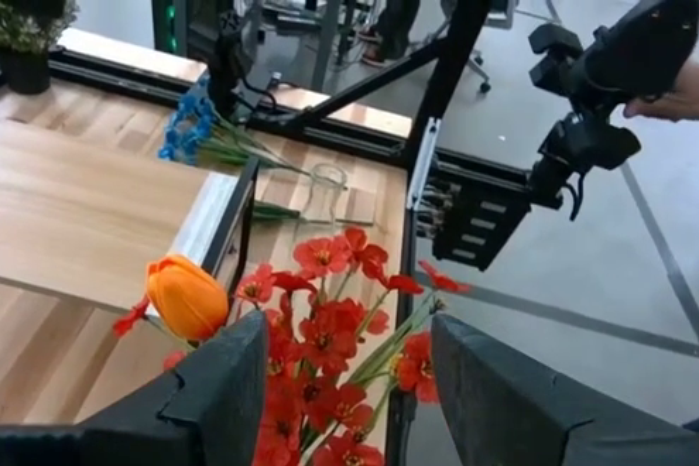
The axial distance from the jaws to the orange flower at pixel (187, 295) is 3.9 in.
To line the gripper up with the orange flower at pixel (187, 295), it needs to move 2.8 in left.
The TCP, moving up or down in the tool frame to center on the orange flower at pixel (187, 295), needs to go 1.4 in down.
